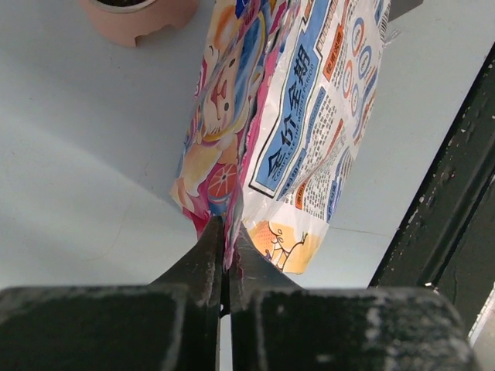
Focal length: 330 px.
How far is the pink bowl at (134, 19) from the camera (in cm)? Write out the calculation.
True size ≈ 12.0 cm
Edges: (91, 23), (187, 23)
Size in the image = 187 − 91 = 96 px
Distance = focal length × true size ÷ size in the image = 330 × 12.0 ÷ 96 = 41.2 cm
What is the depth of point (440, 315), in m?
0.033
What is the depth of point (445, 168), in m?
0.394
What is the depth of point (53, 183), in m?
0.432
